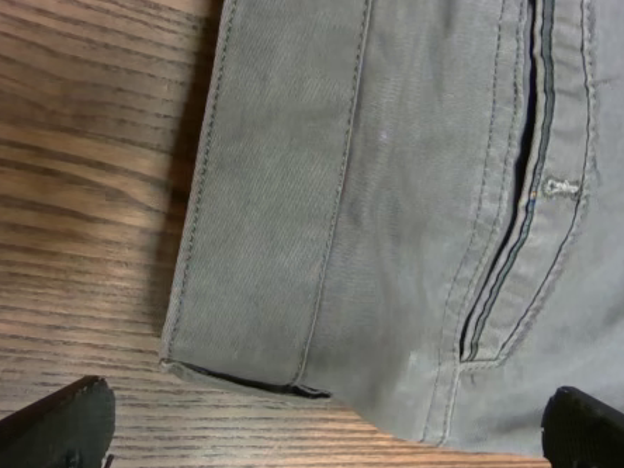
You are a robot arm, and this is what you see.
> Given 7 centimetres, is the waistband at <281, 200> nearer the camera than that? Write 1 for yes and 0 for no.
0
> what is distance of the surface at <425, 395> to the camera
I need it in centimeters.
16.3
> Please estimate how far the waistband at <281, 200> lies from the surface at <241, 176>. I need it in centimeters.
1.3
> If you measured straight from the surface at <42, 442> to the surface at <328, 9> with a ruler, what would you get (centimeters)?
12.4
